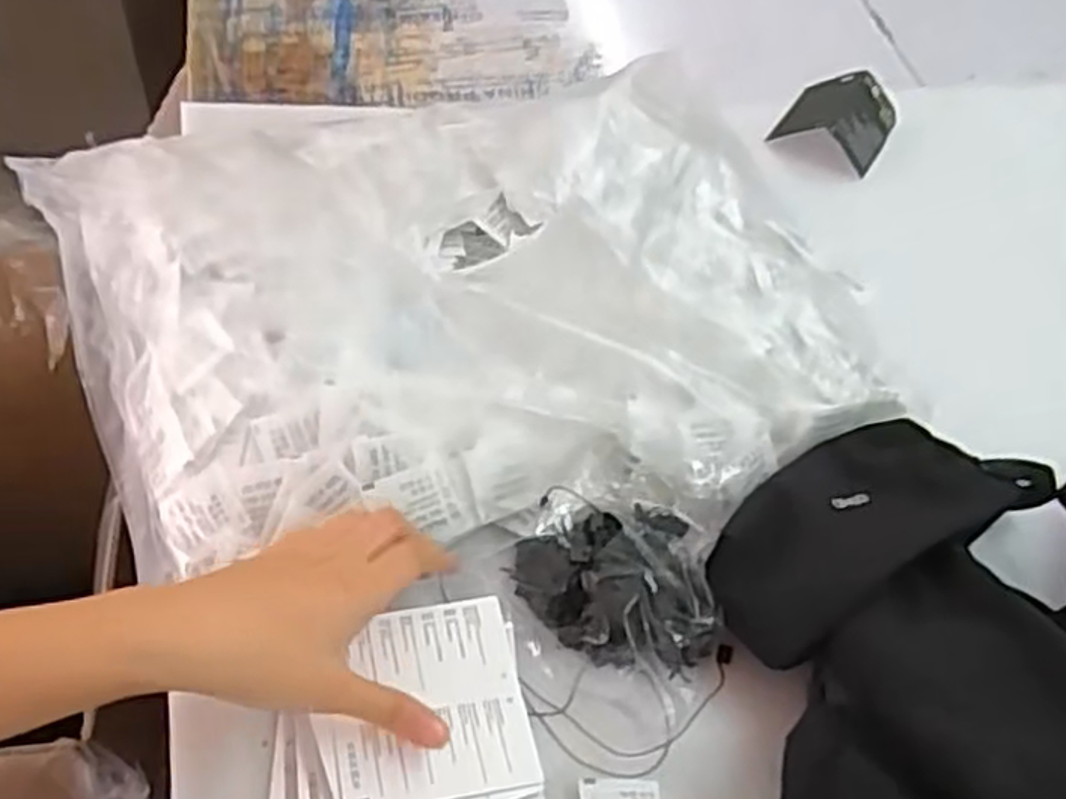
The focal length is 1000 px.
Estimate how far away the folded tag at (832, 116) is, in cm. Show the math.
Edges: (792, 102), (890, 138)
Real size: about 8.2 cm
Apparent size = sqrt((890 - 792)^2 + (138 - 102)^2) = 104 px
Distance = focal length * real size / apparent size = 1000 * 8.2 / 104 = 78.8 cm
